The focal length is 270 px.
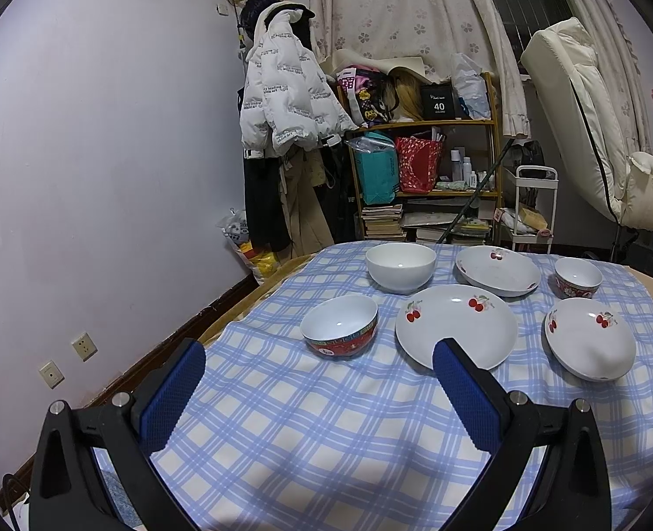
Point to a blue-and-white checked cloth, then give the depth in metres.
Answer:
(324, 436), 0.257 metres

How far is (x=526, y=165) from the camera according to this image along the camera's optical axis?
2.435 ft

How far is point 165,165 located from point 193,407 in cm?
105.7

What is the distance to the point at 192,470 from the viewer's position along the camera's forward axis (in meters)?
0.214

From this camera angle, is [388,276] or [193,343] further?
[388,276]

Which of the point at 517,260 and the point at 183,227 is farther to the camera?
the point at 183,227

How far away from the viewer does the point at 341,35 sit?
3.543ft

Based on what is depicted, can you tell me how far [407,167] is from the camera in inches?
43.86

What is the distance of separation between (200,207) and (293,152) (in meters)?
0.505

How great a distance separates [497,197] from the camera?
995 millimetres

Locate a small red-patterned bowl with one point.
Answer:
[578,278]

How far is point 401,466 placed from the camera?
0.207 metres

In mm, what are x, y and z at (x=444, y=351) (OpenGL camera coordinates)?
(47, -35, -97)

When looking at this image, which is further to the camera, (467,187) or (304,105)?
(467,187)

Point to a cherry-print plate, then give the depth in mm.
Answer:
[498,270], 485 mm

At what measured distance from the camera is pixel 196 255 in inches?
45.91

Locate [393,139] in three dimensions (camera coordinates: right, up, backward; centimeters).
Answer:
(30.7, 57.0, -110.3)

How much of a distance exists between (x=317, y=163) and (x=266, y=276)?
614 millimetres

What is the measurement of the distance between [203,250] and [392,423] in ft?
3.868

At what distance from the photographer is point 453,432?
0.225m
